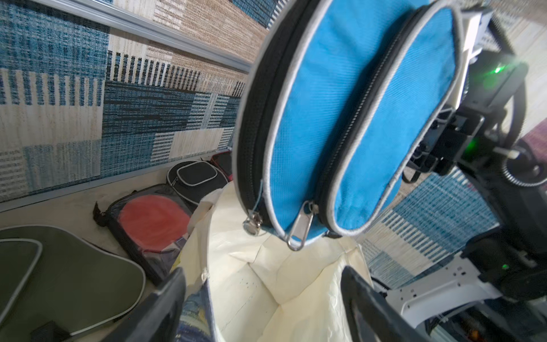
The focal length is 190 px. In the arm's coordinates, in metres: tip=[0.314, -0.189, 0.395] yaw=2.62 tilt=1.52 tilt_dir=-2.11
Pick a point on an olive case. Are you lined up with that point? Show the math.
Olive case: at (59, 276)
Where the gripper would land if lowered straight down: below the picture
Error right in the picture ~ -0.221 m
Error up in the picture ~ 0.140 m
Picture right, in the arm's axes = (cos(yaw), sin(yaw)) = (cos(2.62), sin(2.62)) = (-0.867, 0.498)
Picture up, in the arm's axes = (-sin(yaw), cos(yaw)) = (-0.498, -0.867)
Move = error right * picture right + error up * picture up = -0.221 * (-0.867, 0.498) + 0.140 * (-0.498, -0.867) = (0.122, -0.231) m
Goal = tip + move = (0.314, -0.189) + (0.122, -0.231) = (0.436, -0.420) m
Distance to move = sqrt(0.122**2 + (-0.231)**2) = 0.261 m
Lined up (within 0.02 m)? 0.261 >= 0.02, so no
